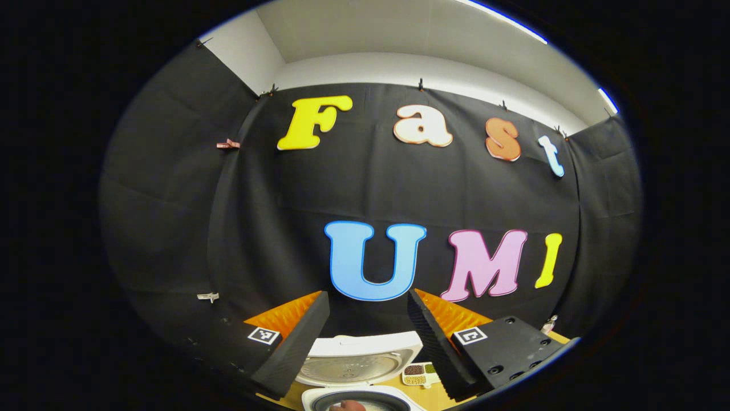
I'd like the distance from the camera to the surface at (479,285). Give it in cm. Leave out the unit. 50.1
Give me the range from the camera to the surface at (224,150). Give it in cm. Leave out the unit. 58.7
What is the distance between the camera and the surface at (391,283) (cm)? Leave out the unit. 52.8
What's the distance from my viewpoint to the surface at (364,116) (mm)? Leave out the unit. 652
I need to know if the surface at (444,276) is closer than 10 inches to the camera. no
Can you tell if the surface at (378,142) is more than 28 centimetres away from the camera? yes
